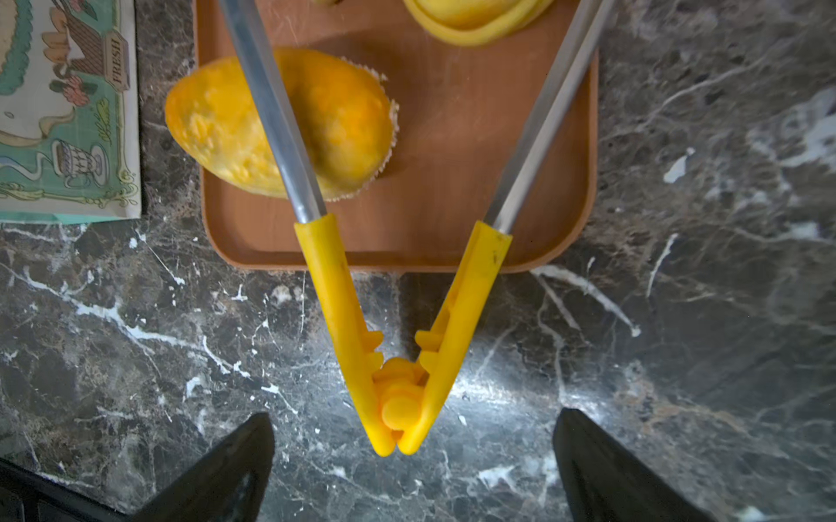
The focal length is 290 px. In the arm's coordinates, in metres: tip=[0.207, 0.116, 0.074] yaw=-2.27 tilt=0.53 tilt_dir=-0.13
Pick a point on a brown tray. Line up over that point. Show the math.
Brown tray: pixel (466, 93)
Going straight down, the gripper lands at: (435, 394)
Gap right in the picture ≈ 0.005 m
Gap up in the picture ≈ 0.127 m
Picture right, in the arm's axes = (cos(yaw), sin(yaw)) = (cos(-2.27), sin(-2.27)) = (-0.644, -0.765)
Picture up, in the arm's axes = (-sin(yaw), cos(yaw)) = (0.765, -0.644)
Move = gap right * picture right + gap up * picture up = 0.005 * (-0.644, -0.765) + 0.127 * (0.765, -0.644) = (0.094, -0.086) m
Target = tip + move = (0.207, 0.116) + (0.094, -0.086) = (0.301, 0.030) m
Length of the move = sqrt(0.094^2 + (-0.086)^2) = 0.127 m
Lined up before the move (within 0.02 m)? 0.127 >= 0.02, so no
